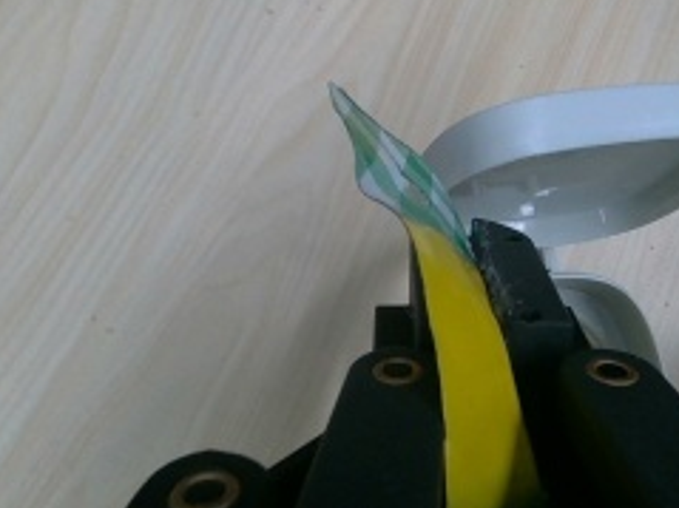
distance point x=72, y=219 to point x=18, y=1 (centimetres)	11
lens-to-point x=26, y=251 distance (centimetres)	28
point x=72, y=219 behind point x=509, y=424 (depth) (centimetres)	22
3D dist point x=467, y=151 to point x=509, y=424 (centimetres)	6
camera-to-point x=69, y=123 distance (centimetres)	30
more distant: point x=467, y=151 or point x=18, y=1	point x=18, y=1
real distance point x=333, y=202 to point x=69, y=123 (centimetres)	13
